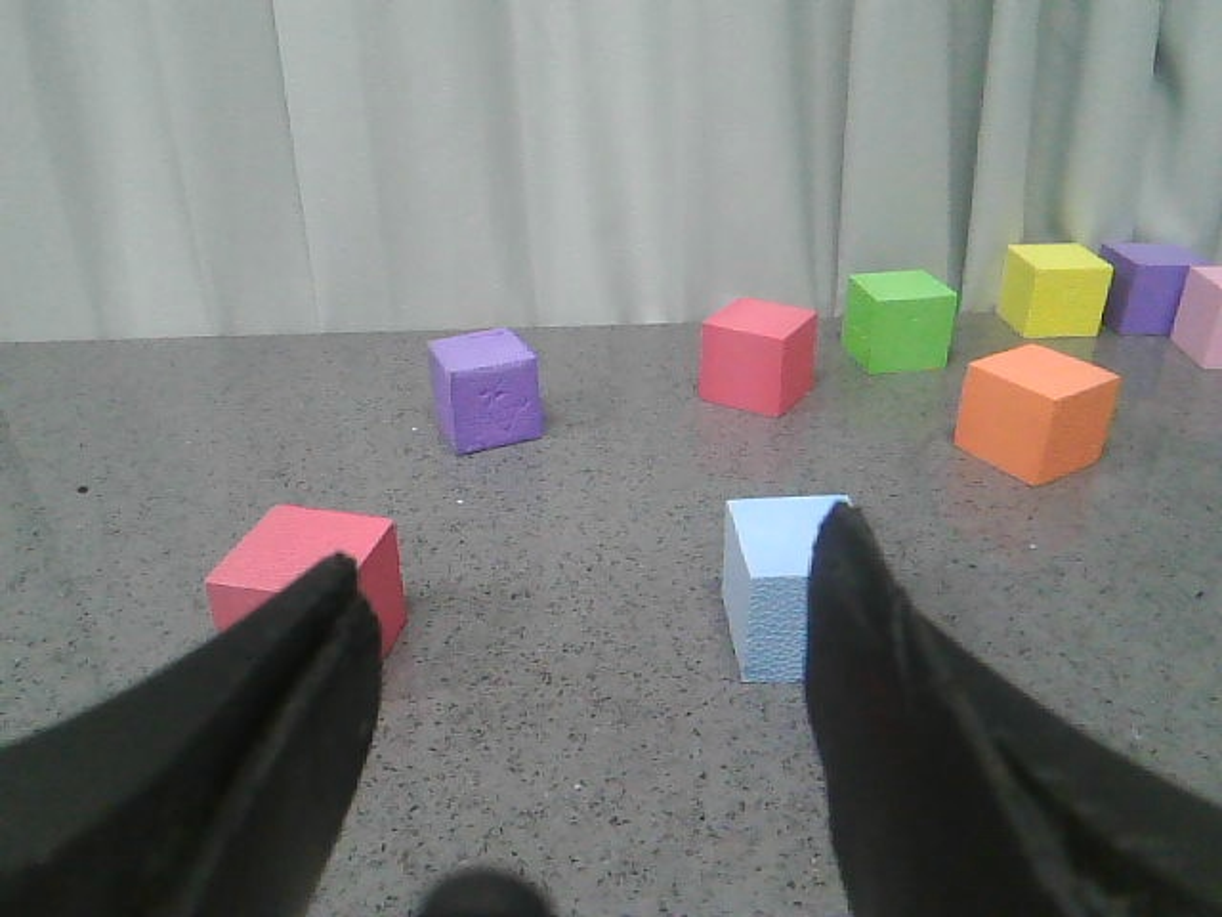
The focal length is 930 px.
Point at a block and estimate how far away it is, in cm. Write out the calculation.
Pixel: (1037, 405)
Opposite edges: (962, 390), (1105, 438)
Apparent size = sqrt((1105 - 962)**2 + (438 - 390)**2) = 151 px
Actual size ~ 8.8 cm
Distance from the camera = focal length * actual size / apparent size = 930 * 8.8 / 151 = 54.2 cm
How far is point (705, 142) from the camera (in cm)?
74.5
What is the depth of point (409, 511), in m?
0.556
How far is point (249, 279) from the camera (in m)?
0.785
